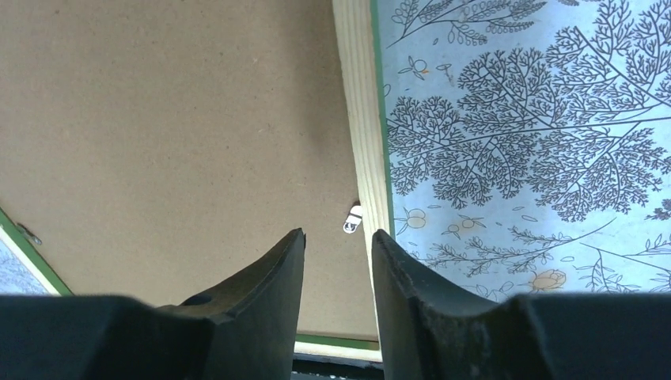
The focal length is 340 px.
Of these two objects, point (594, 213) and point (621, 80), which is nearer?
point (621, 80)

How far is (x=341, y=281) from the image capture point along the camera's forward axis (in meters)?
0.241

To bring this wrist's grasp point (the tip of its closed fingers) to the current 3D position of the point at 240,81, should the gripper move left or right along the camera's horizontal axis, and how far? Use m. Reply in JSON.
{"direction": "left", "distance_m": 0.049}

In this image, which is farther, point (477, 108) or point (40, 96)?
point (40, 96)

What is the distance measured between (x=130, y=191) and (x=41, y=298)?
0.750ft

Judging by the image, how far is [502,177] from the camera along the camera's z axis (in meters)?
0.183

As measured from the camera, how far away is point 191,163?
0.684ft

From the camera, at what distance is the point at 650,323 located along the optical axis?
3.1 centimetres

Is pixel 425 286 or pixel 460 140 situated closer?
pixel 425 286

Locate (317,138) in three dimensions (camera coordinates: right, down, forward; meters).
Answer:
(-0.011, -0.030, 0.182)

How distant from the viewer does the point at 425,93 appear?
0.167m

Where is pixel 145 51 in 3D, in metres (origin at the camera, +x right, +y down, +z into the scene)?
(-0.099, -0.073, 0.174)

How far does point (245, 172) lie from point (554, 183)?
17.1 cm

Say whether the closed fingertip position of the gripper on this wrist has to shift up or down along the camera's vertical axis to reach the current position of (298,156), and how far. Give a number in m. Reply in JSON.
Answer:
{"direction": "up", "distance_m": 0.039}

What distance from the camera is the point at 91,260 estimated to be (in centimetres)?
29.4

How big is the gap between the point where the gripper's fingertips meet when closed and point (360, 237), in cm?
6.7

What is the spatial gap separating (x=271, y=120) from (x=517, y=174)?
0.133m

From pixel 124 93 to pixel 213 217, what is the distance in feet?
0.295

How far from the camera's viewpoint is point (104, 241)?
272 mm

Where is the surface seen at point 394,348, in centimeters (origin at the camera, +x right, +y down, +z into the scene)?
(1.3, 3.5, 7.7)

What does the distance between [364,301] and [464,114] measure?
0.487 ft

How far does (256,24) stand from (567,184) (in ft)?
0.571

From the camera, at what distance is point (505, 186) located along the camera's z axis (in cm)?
18.5

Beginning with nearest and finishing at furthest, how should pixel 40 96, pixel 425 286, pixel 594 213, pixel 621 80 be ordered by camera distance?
1. pixel 425 286
2. pixel 621 80
3. pixel 594 213
4. pixel 40 96

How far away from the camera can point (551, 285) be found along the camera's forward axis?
0.709 ft

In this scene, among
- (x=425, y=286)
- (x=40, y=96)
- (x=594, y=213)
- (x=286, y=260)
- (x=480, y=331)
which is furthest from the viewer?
(x=40, y=96)

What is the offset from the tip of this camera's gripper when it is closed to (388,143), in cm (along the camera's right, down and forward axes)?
(2.8, -4.5, 3.6)
